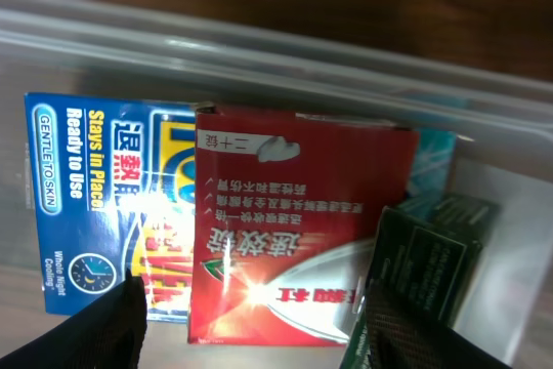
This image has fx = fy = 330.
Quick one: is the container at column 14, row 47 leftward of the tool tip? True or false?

true

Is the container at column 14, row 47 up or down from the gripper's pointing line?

up

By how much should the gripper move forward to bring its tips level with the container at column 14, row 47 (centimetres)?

9.6

